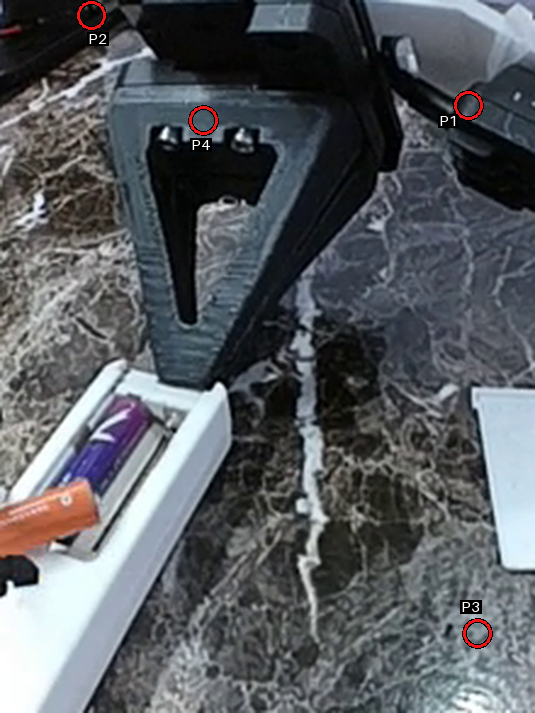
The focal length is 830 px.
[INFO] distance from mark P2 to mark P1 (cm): 38.5
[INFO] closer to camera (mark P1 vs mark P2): mark P1
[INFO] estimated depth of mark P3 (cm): 17.2
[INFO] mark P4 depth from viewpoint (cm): 20.8
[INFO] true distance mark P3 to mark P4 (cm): 14.1
